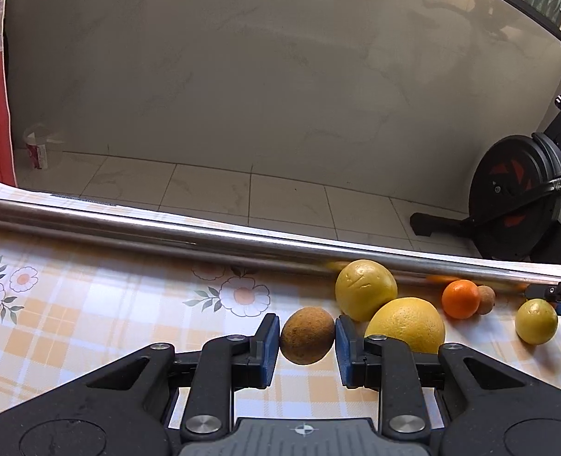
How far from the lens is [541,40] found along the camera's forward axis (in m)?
0.965

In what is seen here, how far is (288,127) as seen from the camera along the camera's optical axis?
1242 millimetres

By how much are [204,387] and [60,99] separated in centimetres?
142.8

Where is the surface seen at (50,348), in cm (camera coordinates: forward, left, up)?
(18.3, 15.5, -7.8)

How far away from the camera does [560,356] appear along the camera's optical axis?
26.0 centimetres

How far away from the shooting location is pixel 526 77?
3.519 ft

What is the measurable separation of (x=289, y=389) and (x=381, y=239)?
1.068 meters

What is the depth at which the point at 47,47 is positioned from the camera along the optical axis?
37.29 inches

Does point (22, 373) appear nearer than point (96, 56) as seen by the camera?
Yes

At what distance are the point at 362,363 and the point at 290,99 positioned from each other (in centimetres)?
118.6

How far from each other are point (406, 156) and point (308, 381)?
1278mm

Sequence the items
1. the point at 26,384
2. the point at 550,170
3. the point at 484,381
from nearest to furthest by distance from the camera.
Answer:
the point at 484,381 → the point at 26,384 → the point at 550,170

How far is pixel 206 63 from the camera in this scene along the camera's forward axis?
107.8 cm

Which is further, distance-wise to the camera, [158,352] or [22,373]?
[22,373]

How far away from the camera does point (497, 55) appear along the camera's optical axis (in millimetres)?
1032

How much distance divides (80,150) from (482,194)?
162.8 cm

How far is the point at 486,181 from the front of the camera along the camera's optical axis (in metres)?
1.177

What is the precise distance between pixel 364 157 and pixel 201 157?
0.640m

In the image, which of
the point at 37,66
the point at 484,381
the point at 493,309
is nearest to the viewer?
the point at 484,381

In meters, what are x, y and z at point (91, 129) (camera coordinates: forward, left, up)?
(1.182, 0.751, 0.390)

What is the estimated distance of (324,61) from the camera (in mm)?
1089

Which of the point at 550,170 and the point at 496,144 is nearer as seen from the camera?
the point at 550,170

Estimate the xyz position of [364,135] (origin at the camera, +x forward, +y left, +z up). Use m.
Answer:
(1.265, -0.316, 0.357)
